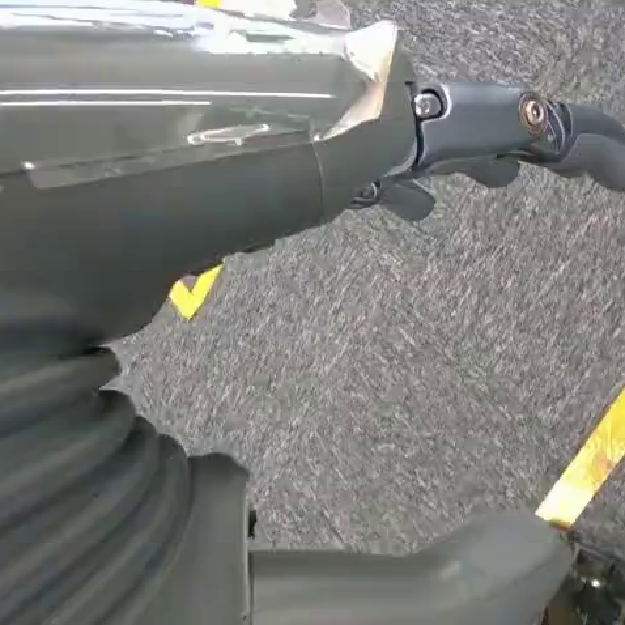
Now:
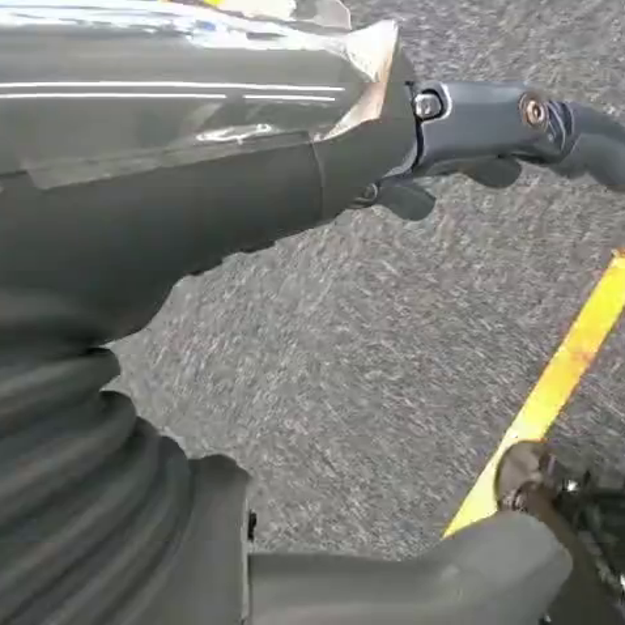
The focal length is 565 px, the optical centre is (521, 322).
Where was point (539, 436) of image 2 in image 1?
hidden
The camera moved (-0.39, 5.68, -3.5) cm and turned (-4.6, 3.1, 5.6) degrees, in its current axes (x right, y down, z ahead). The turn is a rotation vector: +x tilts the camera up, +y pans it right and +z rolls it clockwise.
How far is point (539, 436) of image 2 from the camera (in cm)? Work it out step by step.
Match in image 1: hidden, so can't triangulate
Estimated depth ≈ 73.1 cm
